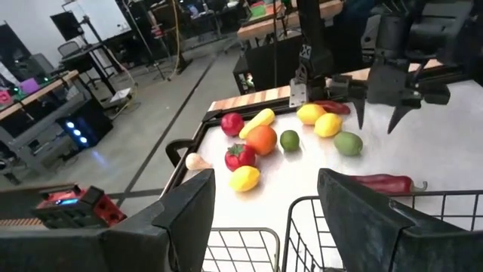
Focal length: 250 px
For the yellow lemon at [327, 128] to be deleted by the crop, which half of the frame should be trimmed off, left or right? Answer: right
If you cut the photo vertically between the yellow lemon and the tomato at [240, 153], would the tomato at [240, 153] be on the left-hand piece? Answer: yes
